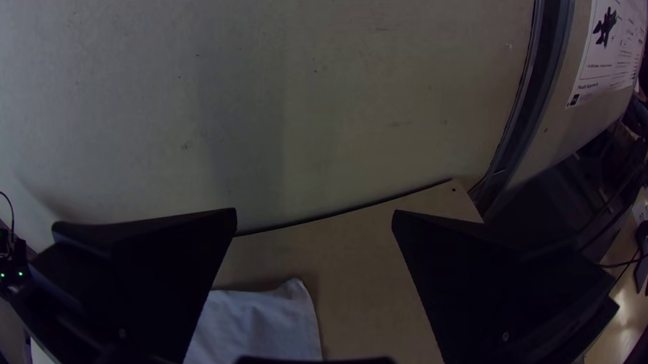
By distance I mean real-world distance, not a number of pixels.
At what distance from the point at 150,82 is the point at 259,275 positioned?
29.5cm

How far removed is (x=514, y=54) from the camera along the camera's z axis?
239mm

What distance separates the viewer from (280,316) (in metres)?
0.296

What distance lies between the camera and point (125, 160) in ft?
0.842

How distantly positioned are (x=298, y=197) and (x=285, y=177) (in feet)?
0.160

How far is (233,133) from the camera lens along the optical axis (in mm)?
264

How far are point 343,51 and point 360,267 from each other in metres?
0.277

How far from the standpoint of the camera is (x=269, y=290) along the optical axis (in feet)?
1.079

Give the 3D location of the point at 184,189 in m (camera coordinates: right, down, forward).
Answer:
(-0.197, 0.016, 0.316)

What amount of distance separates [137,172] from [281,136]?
0.214 meters

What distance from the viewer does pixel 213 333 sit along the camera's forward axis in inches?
11.25

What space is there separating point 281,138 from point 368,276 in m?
0.218

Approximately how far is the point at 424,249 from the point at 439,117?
0.896ft

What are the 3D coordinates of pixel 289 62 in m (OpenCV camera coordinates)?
(-0.032, -0.113, 0.215)

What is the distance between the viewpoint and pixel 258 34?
18.7cm

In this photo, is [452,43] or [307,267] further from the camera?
[307,267]

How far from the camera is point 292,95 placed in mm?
243

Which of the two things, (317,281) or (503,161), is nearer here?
(317,281)

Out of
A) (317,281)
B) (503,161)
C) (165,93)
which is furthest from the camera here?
(503,161)

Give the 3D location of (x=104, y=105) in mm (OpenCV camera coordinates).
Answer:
(-253, -79, 192)

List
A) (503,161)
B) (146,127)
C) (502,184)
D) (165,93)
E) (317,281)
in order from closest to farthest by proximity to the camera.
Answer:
(165,93)
(146,127)
(317,281)
(503,161)
(502,184)

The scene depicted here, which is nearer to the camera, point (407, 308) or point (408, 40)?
point (408, 40)

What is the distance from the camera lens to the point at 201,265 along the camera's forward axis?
76mm
